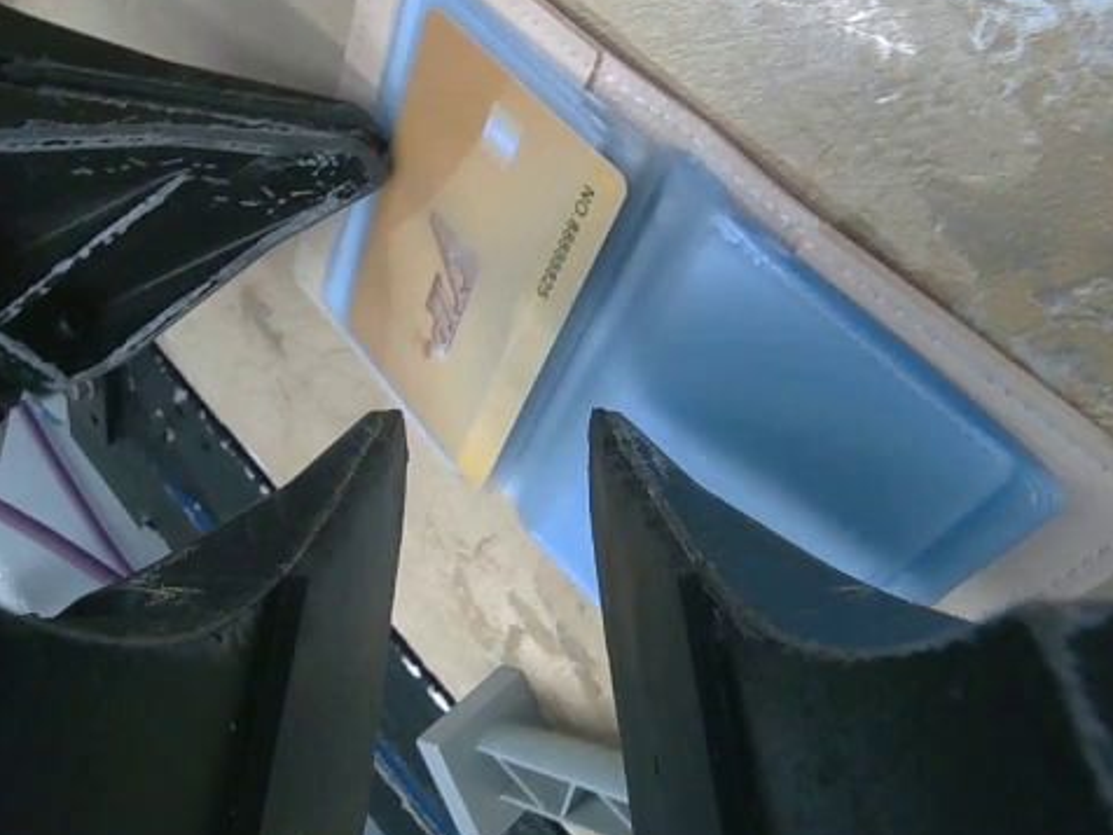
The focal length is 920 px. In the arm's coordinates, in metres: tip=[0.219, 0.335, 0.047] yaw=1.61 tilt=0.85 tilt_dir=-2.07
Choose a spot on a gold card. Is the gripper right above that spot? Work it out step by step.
Gold card: pixel (499, 202)
Where the gripper would land: (593, 372)
Offset right in the image ~ -0.023 m
Offset up in the image ~ 0.027 m
Image right, in the arm's axes = (cos(yaw), sin(yaw)) = (cos(1.61), sin(1.61)) = (-0.039, 0.999)
Image up, in the arm's axes = (-sin(yaw), cos(yaw)) = (-0.999, -0.039)
Move = offset right * image right + offset up * image up = -0.023 * (-0.039, 0.999) + 0.027 * (-0.999, -0.039) = (-0.026, -0.024) m
New position = tip + move = (0.219, 0.335) + (-0.026, -0.024) = (0.193, 0.311) m
Length of the move = sqrt((-0.026)**2 + (-0.024)**2) = 0.035 m
Lined up (within 0.02 m)? 0.035 >= 0.02, so no
